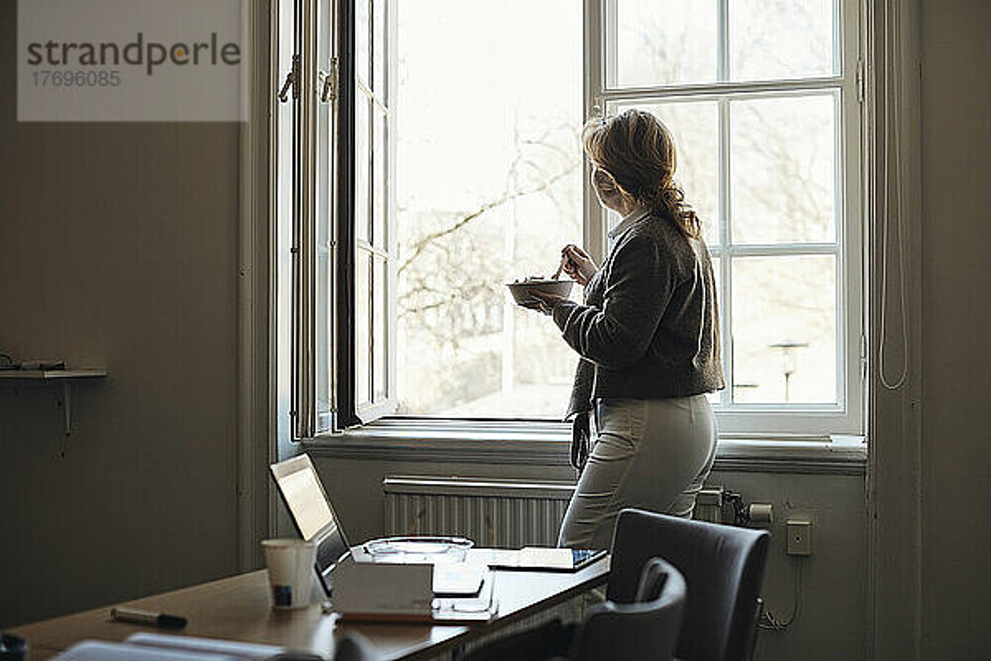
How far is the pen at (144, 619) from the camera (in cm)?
177.1
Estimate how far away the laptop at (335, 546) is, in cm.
203.1
